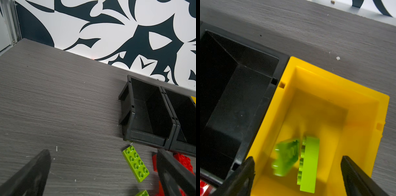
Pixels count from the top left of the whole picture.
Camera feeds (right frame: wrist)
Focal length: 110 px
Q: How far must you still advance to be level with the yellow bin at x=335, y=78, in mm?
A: 59 mm
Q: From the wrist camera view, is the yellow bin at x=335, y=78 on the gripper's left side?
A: nope
